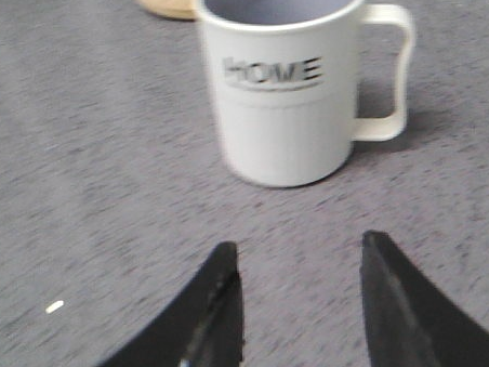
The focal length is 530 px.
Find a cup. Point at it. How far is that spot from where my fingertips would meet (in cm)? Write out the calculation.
Where the fingertips would meet: at (305, 276), depth ≈ 11.7 cm
Cup: at (281, 100), depth ≈ 25.6 cm
Forward = object depth - fingertip depth = 25.6 - 11.7 = 13.9 cm
Right of the fingertips ≈ -0.8 cm
Down from the fingertips ≈ -4.7 cm
Straight-line distance = sqrt(forward^2 + right^2 + down^2) = sqrt(13.9^2 + (-0.8)^2 + (-4.7)^2) = 14.7 cm
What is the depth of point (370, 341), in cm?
10.6
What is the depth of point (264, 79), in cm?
24.9
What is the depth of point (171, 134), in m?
0.338
